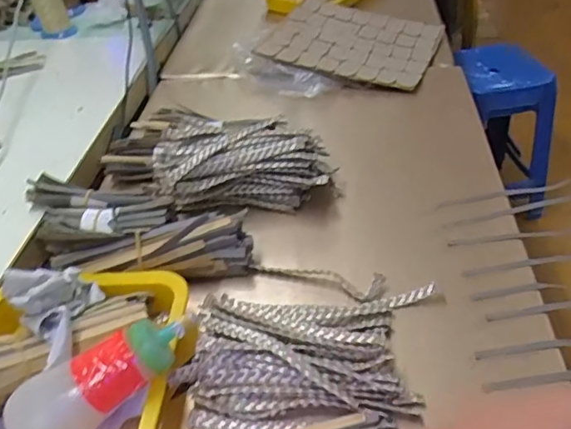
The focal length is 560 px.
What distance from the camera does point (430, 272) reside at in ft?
1.877

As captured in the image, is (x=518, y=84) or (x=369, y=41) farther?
(x=518, y=84)

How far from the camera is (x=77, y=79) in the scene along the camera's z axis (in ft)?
3.122

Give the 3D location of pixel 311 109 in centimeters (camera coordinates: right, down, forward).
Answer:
(4.2, -16.5, 88.0)

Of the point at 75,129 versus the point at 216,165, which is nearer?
the point at 216,165

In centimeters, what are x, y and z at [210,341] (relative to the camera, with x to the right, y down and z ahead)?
(-6.5, 11.0, 48.7)

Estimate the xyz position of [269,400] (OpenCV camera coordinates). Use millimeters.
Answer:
(-14, 158, 472)

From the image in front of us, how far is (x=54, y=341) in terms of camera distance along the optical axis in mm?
469

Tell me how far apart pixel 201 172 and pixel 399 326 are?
28.3 centimetres

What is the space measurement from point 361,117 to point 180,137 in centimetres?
34.7

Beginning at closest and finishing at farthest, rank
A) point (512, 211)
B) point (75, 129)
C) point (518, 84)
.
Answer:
point (512, 211) < point (75, 129) < point (518, 84)

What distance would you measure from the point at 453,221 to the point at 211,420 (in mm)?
341

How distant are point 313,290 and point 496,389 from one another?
0.201m

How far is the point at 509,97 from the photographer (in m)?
1.401

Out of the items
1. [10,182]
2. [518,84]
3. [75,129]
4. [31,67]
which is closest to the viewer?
[10,182]

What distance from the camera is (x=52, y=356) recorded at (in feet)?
1.523

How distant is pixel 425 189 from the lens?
88.4cm

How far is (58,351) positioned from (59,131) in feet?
1.427

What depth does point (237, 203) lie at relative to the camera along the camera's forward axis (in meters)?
0.682

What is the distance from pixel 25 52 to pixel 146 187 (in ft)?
1.755

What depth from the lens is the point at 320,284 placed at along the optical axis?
579mm

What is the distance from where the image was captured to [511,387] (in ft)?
1.525
